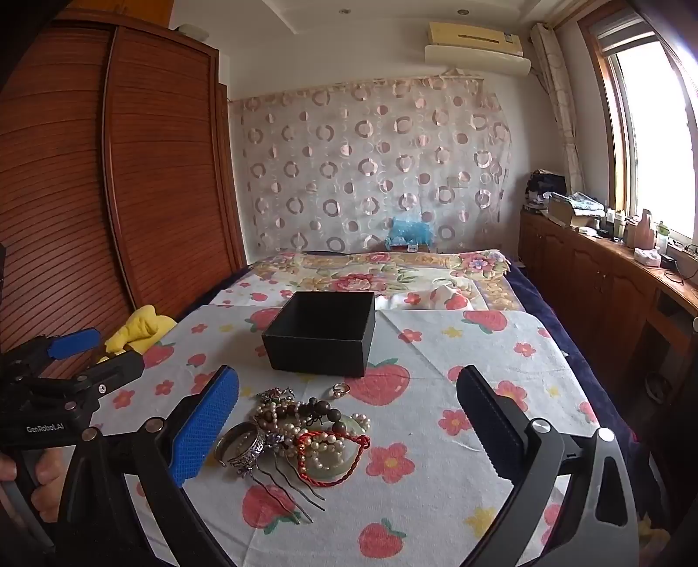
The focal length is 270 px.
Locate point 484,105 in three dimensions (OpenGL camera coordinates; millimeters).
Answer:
(1088, 1502, -1538)

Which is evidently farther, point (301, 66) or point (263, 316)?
point (301, 66)

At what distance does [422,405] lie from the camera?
27.0cm

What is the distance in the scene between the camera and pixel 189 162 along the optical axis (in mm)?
1005

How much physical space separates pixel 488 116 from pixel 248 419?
237.6cm

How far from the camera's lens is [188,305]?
1.08 m

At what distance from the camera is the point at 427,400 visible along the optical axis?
275mm

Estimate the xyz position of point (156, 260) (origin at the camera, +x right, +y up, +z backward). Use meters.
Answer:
(-0.773, 0.137, -0.880)

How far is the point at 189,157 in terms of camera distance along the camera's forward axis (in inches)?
39.38

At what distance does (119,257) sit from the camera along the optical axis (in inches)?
27.20

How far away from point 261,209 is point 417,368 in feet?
7.50

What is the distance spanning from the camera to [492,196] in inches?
72.74

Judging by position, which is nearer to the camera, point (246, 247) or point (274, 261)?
point (274, 261)

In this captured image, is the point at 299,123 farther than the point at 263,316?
Yes

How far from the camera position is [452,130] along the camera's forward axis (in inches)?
67.01

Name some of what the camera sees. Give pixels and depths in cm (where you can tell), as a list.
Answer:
- small ring (341,389)
- silver bangle (240,447)
- red cord bracelet (333,458)
- open black box (322,334)
- metal hair comb (282,489): 18.5 cm

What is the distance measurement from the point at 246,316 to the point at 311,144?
194.1 cm

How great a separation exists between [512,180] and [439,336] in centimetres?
209.7
